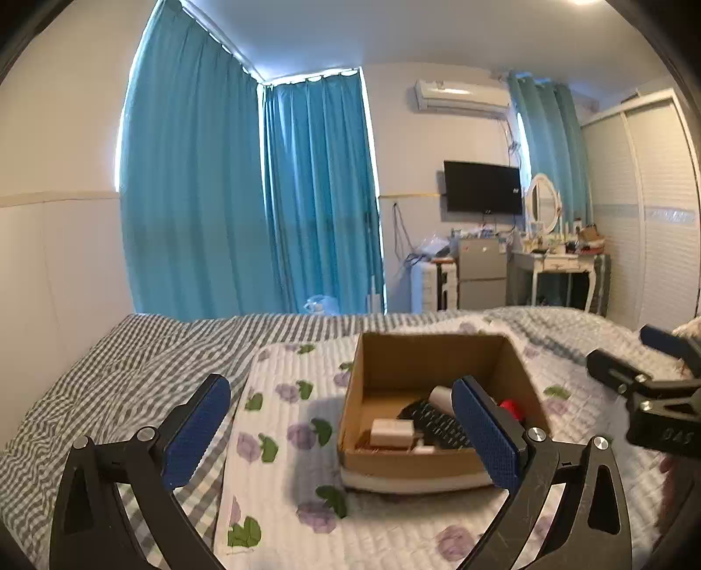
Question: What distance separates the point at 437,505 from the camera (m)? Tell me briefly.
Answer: Depth: 0.22 metres.

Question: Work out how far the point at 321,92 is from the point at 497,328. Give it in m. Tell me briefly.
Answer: Best guess: 2.46 metres.

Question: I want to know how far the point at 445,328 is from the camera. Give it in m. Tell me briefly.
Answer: Roughly 0.56 metres from the viewpoint.

